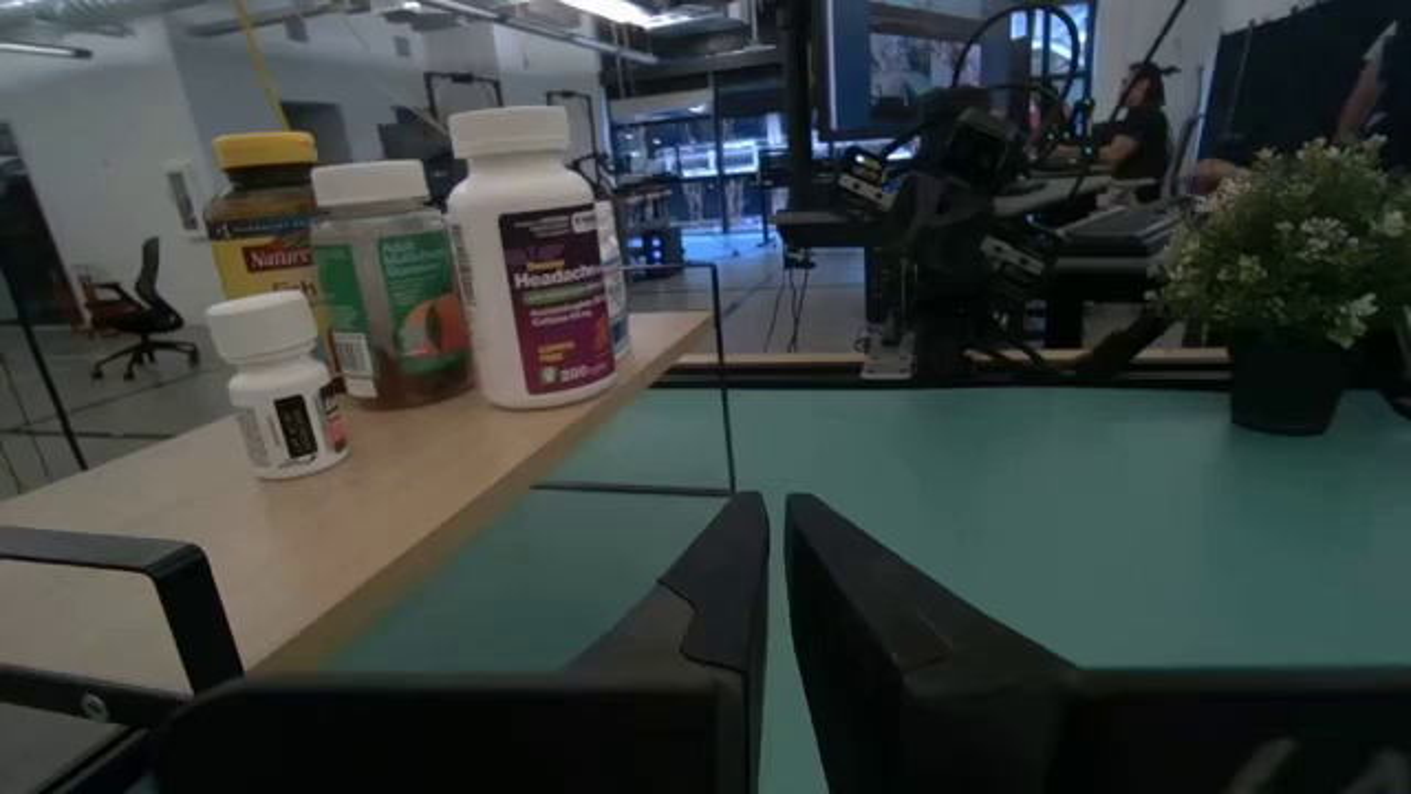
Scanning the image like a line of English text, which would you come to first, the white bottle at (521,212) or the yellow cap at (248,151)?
the yellow cap

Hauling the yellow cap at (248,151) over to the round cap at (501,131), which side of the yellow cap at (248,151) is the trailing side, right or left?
left

